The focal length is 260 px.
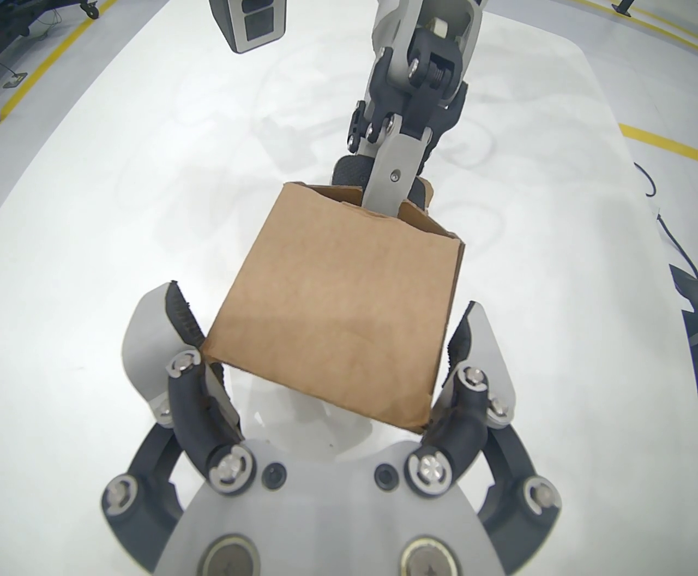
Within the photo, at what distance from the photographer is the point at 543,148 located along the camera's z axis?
253mm

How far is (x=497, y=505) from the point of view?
0.208 ft

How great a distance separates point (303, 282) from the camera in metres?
0.10

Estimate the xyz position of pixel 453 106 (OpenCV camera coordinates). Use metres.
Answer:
(0.058, -0.089, 0.120)

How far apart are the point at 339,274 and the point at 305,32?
363 mm

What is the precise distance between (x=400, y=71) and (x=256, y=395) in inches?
7.15

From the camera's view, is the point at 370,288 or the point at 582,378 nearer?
the point at 370,288

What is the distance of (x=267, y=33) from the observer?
5.21 inches

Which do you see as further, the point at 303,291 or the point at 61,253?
the point at 61,253

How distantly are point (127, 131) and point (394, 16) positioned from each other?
242 millimetres

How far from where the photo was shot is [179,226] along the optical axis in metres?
0.19

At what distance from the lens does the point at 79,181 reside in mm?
203

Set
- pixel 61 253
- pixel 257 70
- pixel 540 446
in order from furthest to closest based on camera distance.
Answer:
pixel 257 70, pixel 61 253, pixel 540 446

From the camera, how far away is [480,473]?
150 millimetres

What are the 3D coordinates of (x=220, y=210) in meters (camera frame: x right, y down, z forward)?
(-0.088, -0.064, 0.202)

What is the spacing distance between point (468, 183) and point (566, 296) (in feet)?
0.40

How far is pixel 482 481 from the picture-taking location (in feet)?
0.49

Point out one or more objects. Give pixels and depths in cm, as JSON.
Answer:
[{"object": "carton", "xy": [337, 306], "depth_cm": 9.2}]
